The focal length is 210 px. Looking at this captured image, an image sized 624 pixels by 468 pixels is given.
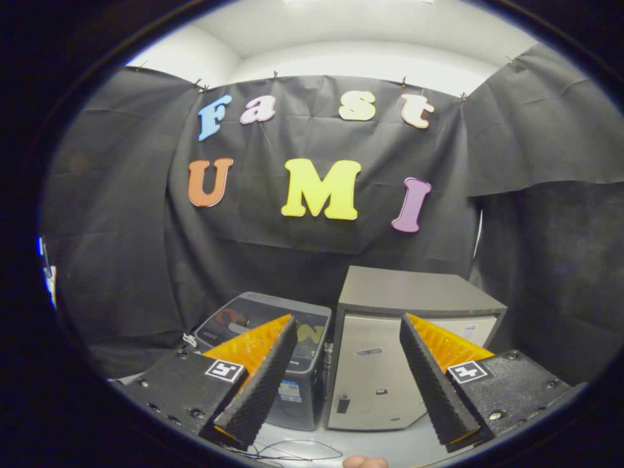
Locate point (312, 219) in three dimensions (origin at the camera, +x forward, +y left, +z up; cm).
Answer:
(98.2, 0.0, 7.8)

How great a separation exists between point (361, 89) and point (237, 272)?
1.343 metres

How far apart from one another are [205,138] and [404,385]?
1.655 meters

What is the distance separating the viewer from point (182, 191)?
3.656ft

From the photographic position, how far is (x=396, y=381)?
14.64 inches

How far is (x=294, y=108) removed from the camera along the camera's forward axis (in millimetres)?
945

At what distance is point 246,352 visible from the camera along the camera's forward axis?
0.303ft

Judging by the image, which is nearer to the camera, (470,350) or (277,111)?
(470,350)

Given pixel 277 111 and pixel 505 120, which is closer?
pixel 505 120

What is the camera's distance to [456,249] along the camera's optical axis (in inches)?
31.03

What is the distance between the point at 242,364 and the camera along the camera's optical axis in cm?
7.8

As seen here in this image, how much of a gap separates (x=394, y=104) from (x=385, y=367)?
1.266 m

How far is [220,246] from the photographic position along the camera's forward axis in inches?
44.12

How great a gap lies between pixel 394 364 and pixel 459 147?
3.546ft

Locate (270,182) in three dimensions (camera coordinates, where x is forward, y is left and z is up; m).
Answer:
(1.006, 0.217, 0.288)

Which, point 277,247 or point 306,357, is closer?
point 306,357

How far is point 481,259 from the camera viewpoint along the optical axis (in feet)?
2.276

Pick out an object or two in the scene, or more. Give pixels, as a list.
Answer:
- pale floor (347, 448)
